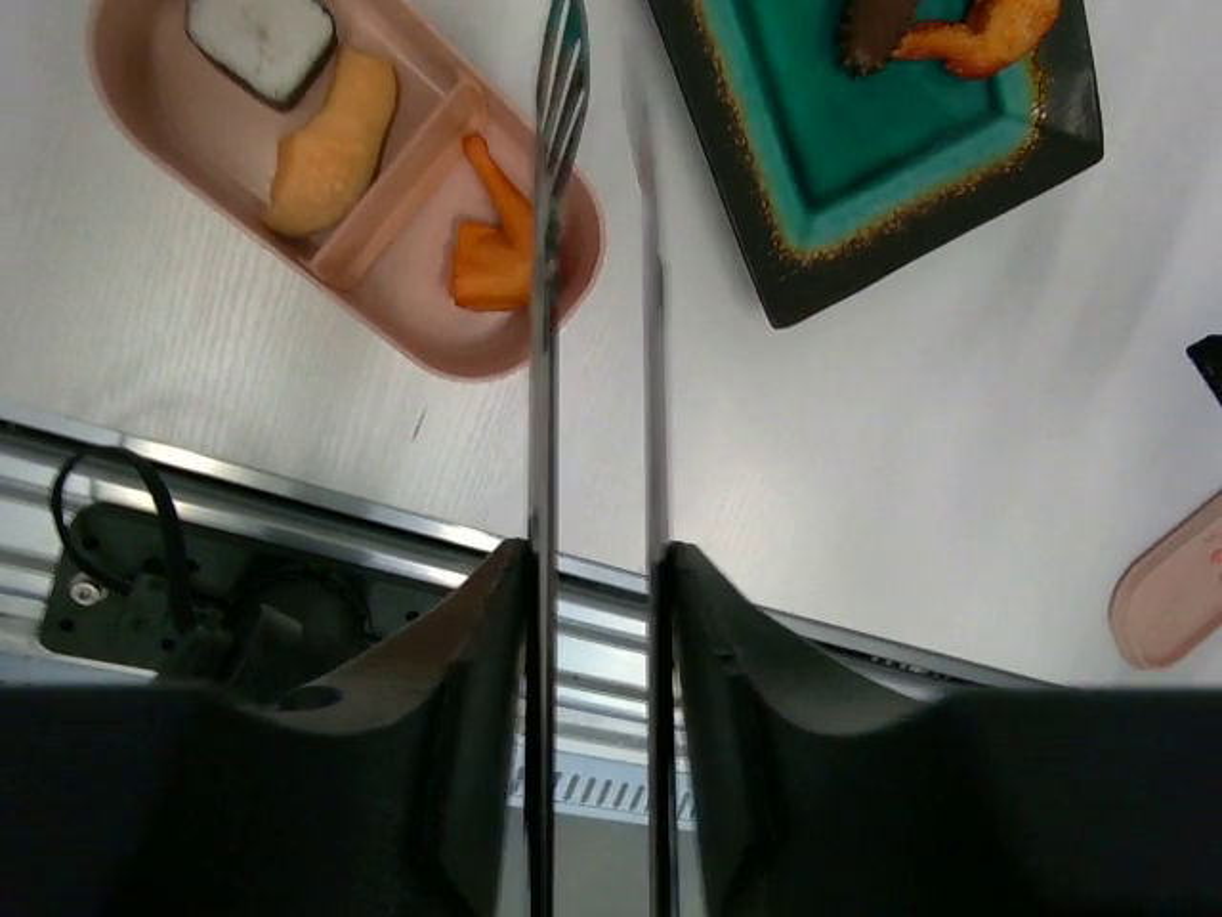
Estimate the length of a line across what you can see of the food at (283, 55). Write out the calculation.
Real size ≈ 4.3 cm
Opposite edges: (205, 55), (331, 55)
Apparent size = 331 - 205 = 126 px
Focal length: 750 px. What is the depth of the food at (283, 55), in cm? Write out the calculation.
Distance = focal length × real size / apparent size = 750 × 4.3 / 126 = 25.6 cm
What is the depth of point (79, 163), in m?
0.284
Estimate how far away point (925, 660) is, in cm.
48.9
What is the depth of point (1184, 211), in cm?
44.2
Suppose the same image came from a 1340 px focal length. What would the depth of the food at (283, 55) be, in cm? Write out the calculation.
Distance = focal length × real size / apparent size = 1340 × 4.3 / 126 = 45.7 cm
